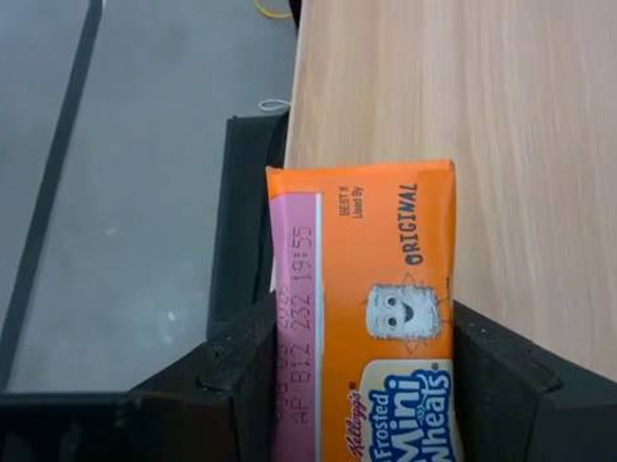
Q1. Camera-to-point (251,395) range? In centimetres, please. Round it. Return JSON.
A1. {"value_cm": 7}

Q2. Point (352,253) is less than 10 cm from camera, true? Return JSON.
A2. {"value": true}

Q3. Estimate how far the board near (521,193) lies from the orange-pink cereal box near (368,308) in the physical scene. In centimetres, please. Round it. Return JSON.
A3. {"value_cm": 19}

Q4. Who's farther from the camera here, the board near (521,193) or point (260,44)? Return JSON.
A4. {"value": "point (260,44)"}

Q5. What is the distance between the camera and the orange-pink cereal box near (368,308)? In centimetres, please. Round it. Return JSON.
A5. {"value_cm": 8}

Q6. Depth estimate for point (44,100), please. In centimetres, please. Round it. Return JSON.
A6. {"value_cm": 161}

